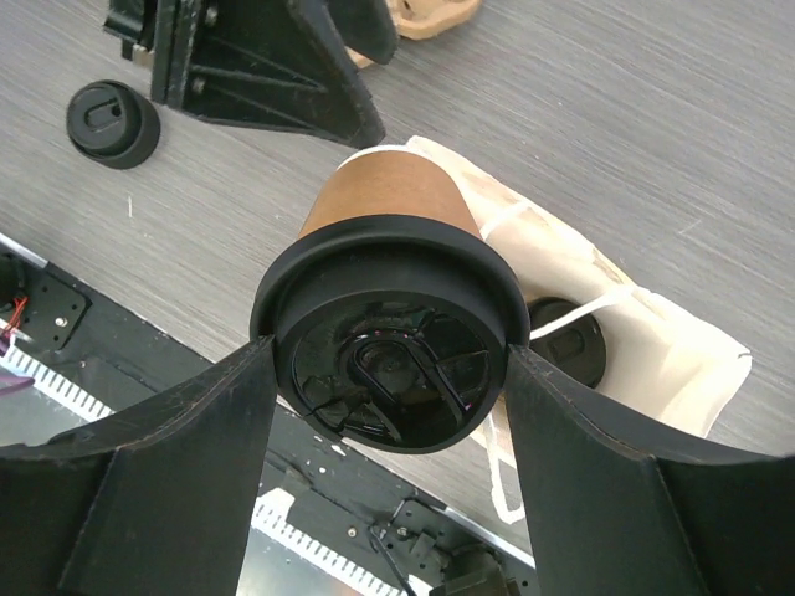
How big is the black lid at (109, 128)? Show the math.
True span ≈ 8.7 cm
Opposite edges: (90, 158), (134, 91)
Span in pixels = sqrt((134 - 90)^2 + (158 - 91)^2) = 80 px
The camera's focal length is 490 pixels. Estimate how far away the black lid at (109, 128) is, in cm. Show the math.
Depth = focal length * true span / span in pixels = 490 * 8.7 / 80 = 53.3 cm
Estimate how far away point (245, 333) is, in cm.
53.4
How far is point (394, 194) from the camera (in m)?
0.154
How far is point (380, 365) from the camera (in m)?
0.146
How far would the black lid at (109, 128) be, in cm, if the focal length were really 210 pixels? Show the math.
Depth = focal length * true span / span in pixels = 210 * 8.7 / 80 = 22.8 cm
